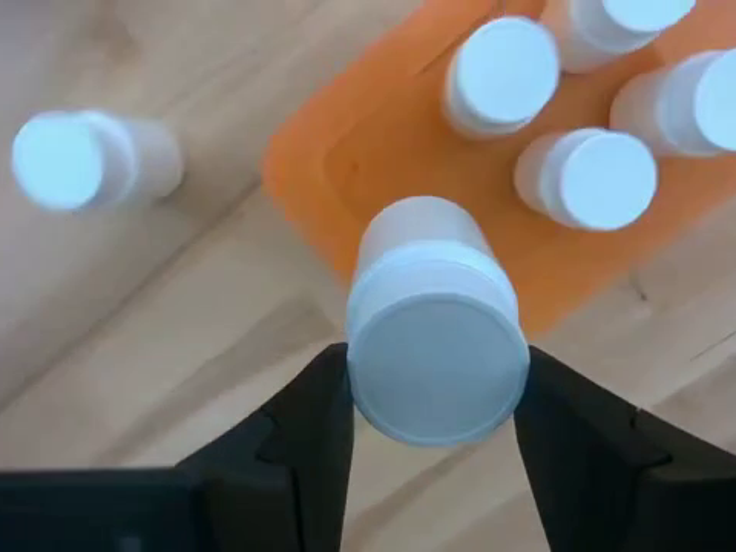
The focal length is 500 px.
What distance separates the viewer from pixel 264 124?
0.26m

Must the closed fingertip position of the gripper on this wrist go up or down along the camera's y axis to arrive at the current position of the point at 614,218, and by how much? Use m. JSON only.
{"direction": "up", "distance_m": 0.042}

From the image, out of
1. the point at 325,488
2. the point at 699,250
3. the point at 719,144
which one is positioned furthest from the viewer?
the point at 699,250

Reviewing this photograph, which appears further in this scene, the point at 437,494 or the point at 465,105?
the point at 437,494

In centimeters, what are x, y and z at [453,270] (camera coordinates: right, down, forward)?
(1.7, -0.1, 9.7)

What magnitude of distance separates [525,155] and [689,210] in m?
0.10

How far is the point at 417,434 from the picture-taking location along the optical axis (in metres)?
0.10

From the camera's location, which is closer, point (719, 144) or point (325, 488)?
point (325, 488)

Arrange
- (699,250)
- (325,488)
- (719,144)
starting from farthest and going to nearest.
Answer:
(699,250), (719,144), (325,488)

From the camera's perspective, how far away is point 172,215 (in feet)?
0.88

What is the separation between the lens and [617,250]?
0.840 feet

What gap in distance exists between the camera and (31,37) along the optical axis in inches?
9.94

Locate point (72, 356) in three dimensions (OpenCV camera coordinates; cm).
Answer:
(-17.1, 4.7, 29.3)

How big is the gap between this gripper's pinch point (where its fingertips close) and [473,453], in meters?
0.20

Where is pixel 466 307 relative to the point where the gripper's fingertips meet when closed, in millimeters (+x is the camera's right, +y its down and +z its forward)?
(4, -14, -18)

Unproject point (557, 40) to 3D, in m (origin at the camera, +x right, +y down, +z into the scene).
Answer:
(0.081, -0.100, 0.208)

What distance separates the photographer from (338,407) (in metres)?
0.08

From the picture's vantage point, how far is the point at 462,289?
0.09 meters

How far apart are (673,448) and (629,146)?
0.15 m

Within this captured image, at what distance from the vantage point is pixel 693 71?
0.17 m

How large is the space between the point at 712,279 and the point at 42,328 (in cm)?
37.3

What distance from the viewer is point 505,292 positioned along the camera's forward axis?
3.87 inches

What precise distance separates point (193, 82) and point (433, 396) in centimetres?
22.1

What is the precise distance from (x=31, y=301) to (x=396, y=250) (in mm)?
266

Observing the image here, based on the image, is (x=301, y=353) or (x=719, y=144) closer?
(x=719, y=144)

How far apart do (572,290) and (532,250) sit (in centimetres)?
3.1

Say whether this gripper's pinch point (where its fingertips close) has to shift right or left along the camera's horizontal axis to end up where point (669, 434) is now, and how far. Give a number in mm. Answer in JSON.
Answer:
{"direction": "right", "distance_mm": 26}
